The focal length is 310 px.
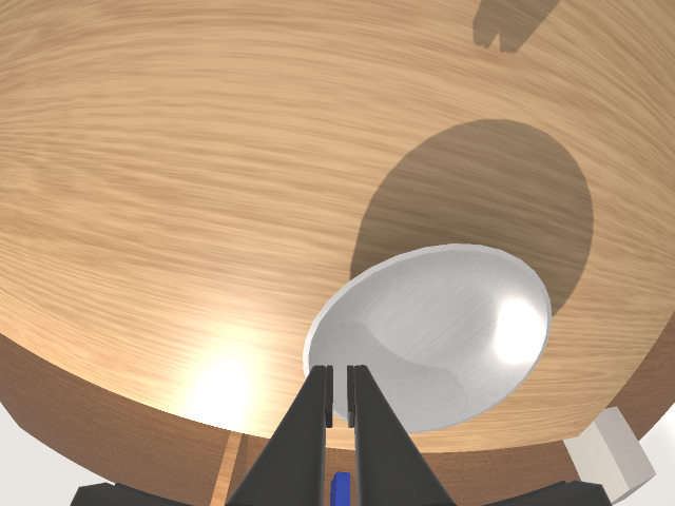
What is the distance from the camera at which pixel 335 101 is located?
13.1cm

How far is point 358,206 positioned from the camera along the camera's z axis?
0.15 metres

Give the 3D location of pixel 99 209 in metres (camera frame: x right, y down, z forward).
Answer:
(-0.147, -0.027, 0.154)

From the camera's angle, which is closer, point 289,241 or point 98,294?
point 289,241

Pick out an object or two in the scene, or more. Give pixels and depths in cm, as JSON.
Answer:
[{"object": "bowl", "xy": [436, 332], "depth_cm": 18.1}]

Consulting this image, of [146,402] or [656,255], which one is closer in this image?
[656,255]

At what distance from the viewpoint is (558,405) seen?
0.23 meters

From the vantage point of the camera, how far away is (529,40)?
0.362ft

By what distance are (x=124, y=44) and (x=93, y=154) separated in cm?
6.6

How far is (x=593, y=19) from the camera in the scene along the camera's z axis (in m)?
0.10

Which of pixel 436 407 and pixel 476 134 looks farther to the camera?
pixel 436 407

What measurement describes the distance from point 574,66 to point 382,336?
19.3cm

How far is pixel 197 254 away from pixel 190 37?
0.384 feet

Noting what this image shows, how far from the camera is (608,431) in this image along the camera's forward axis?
1465mm

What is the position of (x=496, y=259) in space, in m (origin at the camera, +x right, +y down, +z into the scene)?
(0.076, 0.003, 0.137)

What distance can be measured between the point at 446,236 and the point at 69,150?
0.758 ft

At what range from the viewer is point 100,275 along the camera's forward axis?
17.5 cm

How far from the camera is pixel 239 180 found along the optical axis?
147 mm
